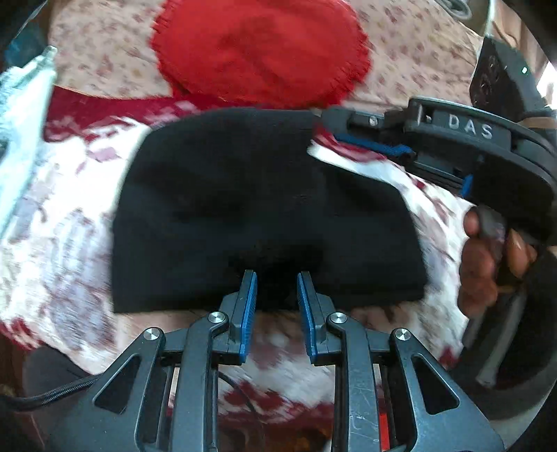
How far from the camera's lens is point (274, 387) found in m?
0.138

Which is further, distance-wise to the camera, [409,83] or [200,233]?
[409,83]

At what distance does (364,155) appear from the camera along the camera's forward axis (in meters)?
0.301

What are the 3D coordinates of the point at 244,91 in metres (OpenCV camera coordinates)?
(-0.057, -0.246, 0.329)

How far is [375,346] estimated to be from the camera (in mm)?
64

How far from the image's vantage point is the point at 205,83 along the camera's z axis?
1.013ft

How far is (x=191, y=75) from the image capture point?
0.294m

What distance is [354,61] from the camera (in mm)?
304

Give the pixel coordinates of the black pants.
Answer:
(265, 209)

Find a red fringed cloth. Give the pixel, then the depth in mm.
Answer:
(261, 49), 264 mm

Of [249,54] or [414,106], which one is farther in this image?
[249,54]

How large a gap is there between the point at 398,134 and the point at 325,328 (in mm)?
105

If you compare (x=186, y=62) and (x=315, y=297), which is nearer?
(x=315, y=297)

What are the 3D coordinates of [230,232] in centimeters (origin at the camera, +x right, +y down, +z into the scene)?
(-3.0, 0.3, 13.9)

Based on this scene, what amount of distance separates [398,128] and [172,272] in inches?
6.27

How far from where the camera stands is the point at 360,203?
18.2 centimetres

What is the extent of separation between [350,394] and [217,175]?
0.464ft

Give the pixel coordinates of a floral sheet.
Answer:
[418,45]

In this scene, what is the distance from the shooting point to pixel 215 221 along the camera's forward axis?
0.461 ft

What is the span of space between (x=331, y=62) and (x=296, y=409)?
0.490 metres
